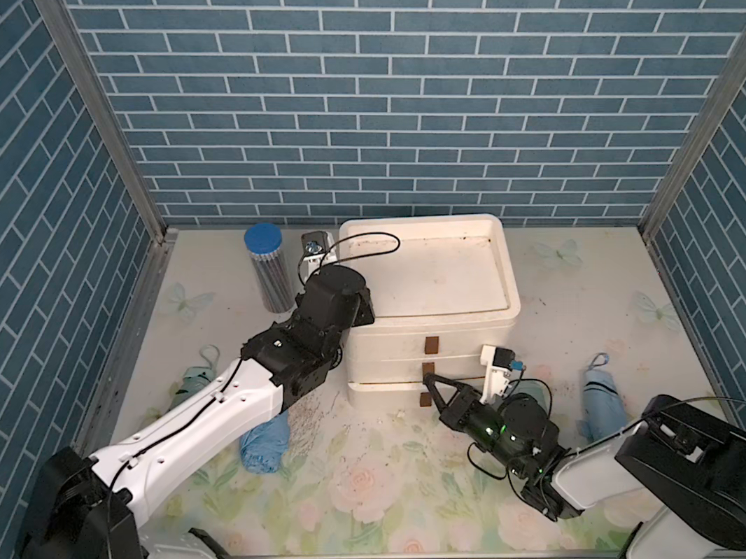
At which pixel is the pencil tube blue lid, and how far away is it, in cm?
(264, 241), 93.3 cm
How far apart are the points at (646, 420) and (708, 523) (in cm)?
10.6
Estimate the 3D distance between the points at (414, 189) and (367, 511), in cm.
68.9
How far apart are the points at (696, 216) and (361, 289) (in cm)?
86.5
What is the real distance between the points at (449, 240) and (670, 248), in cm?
64.1
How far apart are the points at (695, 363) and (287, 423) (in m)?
0.803
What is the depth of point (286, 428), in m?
0.900
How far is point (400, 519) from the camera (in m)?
0.826
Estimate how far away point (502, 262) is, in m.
0.822
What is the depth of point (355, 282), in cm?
60.6
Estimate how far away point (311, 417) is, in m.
0.934
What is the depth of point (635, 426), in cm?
55.2
